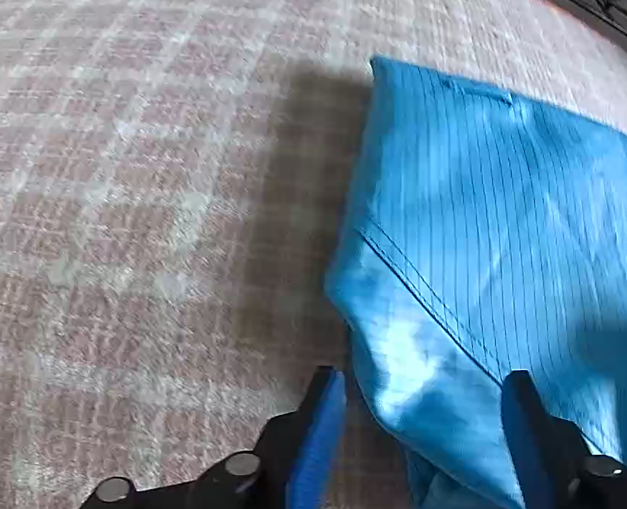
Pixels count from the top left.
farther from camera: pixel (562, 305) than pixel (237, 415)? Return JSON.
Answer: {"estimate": true}
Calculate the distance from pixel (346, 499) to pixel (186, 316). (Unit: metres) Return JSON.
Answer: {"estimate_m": 0.088}
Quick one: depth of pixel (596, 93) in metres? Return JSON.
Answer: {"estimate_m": 0.333}
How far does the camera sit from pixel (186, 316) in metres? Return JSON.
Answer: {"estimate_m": 0.163}
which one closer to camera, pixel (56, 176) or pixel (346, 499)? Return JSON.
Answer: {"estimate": "pixel (346, 499)"}
